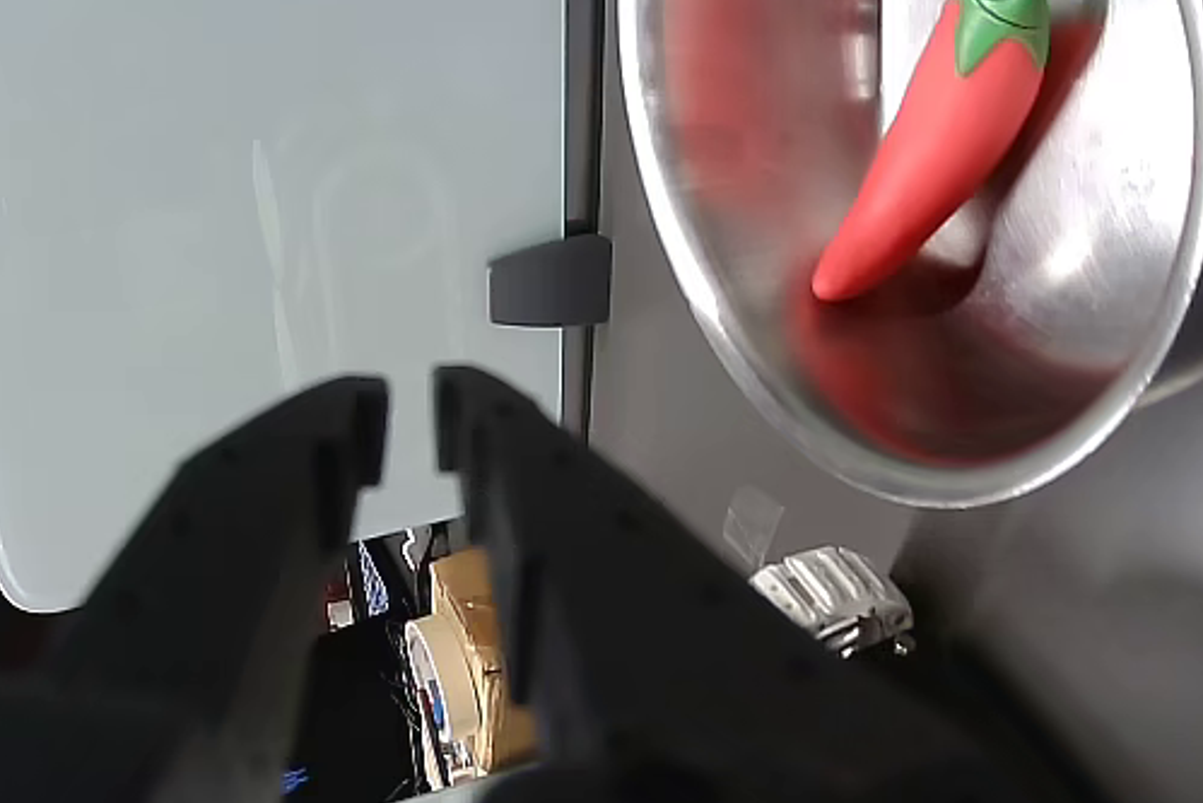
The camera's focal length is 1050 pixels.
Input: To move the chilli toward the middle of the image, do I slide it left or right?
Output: left
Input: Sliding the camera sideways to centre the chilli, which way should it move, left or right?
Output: right
